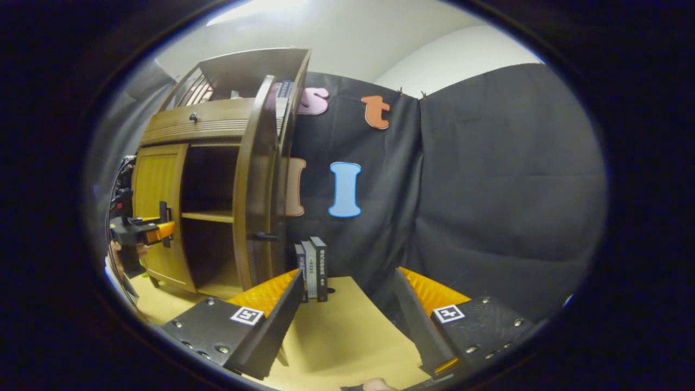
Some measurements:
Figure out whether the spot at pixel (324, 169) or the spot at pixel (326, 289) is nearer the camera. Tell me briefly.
The spot at pixel (326, 289) is the nearer one.
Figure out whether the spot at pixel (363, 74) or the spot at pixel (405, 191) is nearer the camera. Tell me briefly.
The spot at pixel (405, 191) is the nearer one.
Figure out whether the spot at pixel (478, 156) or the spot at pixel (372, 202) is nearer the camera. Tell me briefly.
The spot at pixel (478, 156) is the nearer one.
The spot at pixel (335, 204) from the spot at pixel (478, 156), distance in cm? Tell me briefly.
Estimated: 58.1 centimetres.
